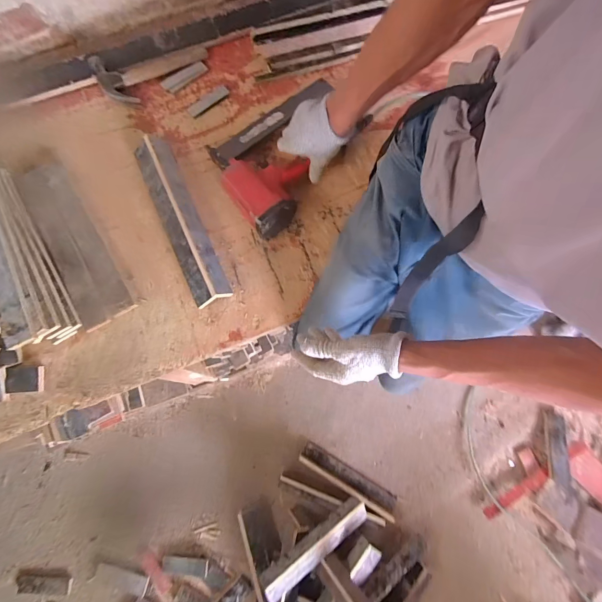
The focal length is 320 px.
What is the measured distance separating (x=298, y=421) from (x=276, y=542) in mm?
426

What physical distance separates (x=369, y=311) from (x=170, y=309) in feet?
1.288

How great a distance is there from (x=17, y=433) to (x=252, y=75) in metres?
0.892

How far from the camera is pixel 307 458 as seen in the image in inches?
47.12

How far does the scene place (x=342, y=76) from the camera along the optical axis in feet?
2.525

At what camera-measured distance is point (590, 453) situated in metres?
1.222

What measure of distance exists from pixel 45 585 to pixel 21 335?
1.145m

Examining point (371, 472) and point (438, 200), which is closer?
point (438, 200)

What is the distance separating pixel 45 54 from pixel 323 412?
1334 millimetres

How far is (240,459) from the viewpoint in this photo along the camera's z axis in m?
1.219

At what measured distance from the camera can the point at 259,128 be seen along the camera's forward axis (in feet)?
2.253

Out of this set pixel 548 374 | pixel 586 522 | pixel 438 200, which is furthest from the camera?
pixel 586 522

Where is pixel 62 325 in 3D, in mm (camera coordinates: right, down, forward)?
(-445, 45, 613)

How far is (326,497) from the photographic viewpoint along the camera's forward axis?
1.148 metres

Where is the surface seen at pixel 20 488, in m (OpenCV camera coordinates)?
(-1.024, 0.684, 1.195)

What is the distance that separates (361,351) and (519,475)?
122.9 cm

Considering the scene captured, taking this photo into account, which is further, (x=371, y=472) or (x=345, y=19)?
(x=371, y=472)

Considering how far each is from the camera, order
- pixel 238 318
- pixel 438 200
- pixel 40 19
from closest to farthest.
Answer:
pixel 438 200
pixel 238 318
pixel 40 19

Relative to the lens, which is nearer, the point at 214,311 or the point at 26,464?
the point at 214,311

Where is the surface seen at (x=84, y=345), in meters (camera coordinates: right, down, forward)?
(-0.422, 0.086, 0.638)

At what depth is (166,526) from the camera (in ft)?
3.850

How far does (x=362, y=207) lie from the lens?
52.1cm

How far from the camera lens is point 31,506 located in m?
1.183
